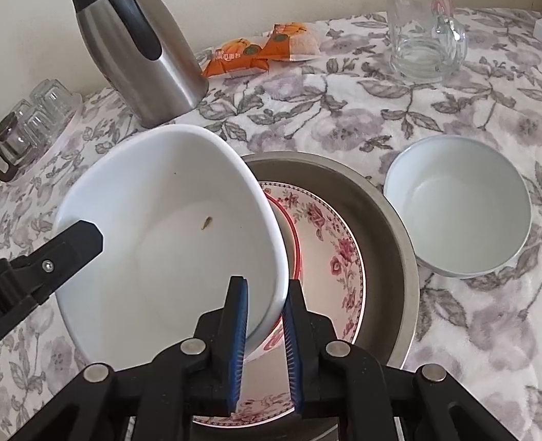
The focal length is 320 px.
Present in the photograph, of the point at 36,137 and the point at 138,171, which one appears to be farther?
the point at 36,137

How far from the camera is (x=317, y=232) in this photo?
225 mm

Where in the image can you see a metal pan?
[387, 252]

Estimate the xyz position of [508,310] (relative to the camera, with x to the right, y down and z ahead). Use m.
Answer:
(0.180, 0.070, 0.183)

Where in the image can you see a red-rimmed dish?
(290, 222)

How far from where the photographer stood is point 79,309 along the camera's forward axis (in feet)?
0.417

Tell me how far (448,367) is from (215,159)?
0.669 feet

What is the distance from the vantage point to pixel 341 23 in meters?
0.435

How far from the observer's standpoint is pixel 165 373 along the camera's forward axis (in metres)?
0.067

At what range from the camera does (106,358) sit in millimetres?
120

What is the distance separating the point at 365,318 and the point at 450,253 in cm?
9.6

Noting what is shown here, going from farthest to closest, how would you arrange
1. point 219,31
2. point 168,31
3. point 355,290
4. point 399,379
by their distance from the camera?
1. point 219,31
2. point 168,31
3. point 355,290
4. point 399,379

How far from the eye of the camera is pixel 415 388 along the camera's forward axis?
0.215 feet

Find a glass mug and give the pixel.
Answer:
(425, 30)

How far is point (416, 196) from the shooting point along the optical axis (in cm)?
22.9

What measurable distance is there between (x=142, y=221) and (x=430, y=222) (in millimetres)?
202

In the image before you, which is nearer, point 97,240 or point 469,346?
point 97,240

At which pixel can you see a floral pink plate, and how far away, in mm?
(332,252), 211 mm

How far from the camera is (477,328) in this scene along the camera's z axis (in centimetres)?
18.6

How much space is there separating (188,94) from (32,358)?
41.6 centimetres

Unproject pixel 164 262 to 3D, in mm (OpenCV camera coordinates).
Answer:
(-59, 24, 167)

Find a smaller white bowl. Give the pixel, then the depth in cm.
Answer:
(457, 207), 21.7 cm
